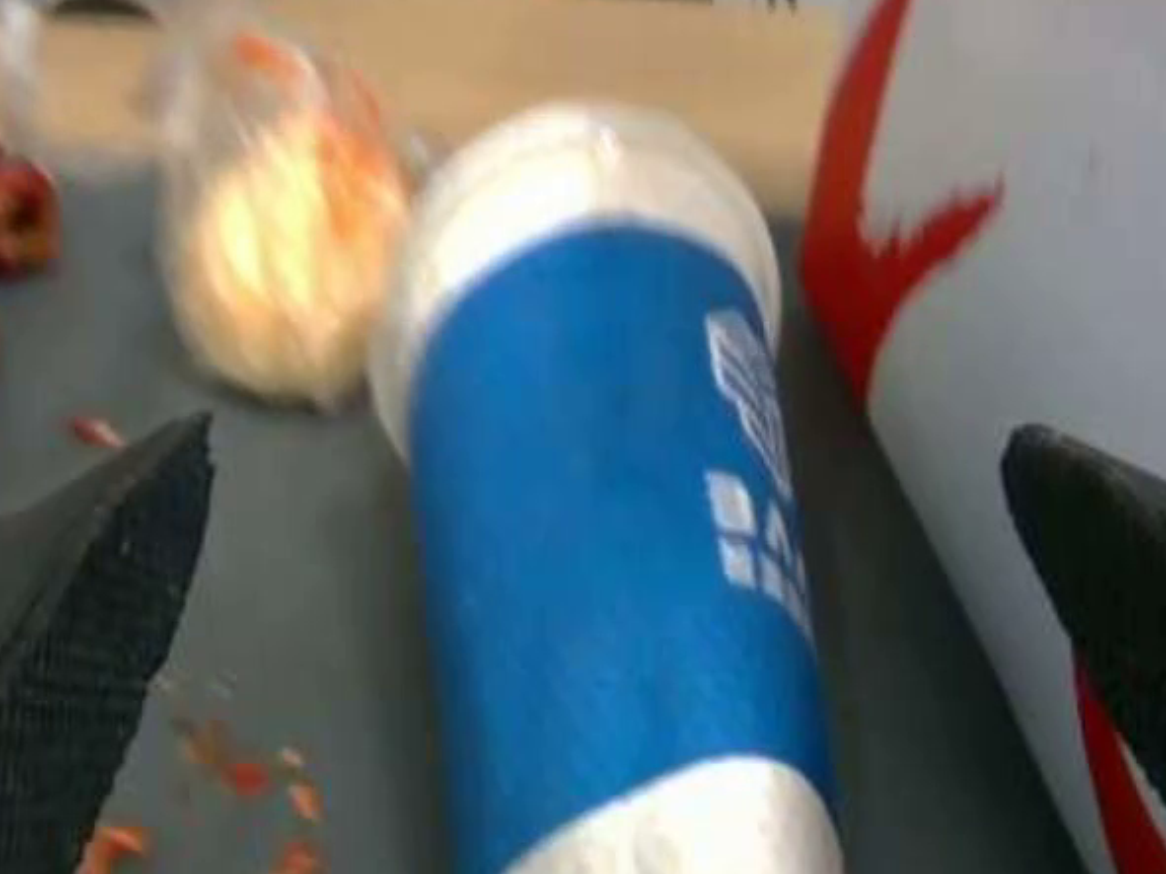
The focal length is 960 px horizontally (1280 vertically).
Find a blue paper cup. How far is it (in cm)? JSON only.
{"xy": [622, 561], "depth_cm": 14.9}
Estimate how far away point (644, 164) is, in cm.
18.8
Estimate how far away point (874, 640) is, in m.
0.222
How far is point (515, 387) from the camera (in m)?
0.171
